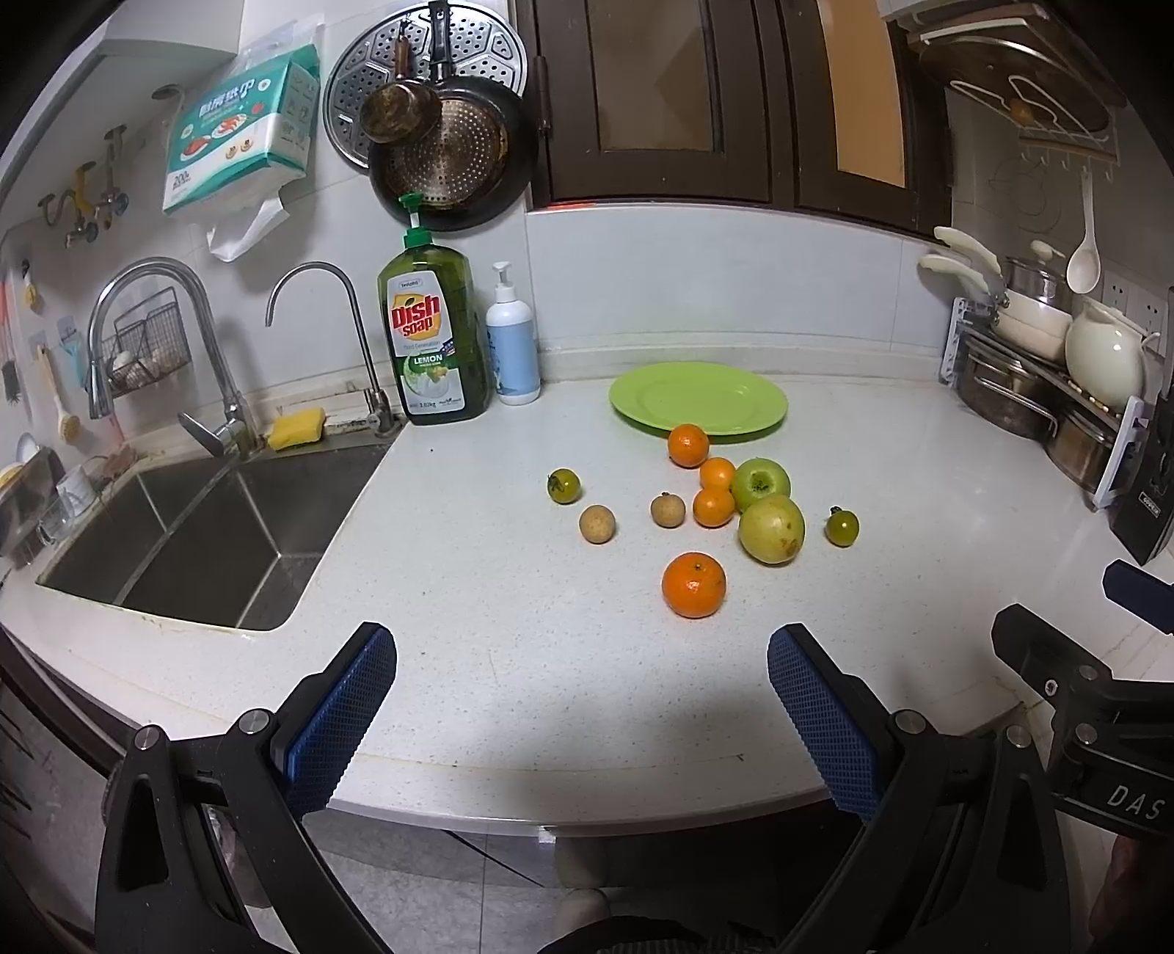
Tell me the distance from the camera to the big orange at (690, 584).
270 mm
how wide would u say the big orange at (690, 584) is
41 mm
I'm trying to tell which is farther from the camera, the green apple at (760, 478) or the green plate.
the green plate
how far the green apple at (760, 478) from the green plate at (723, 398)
242 mm
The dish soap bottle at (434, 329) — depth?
483 mm
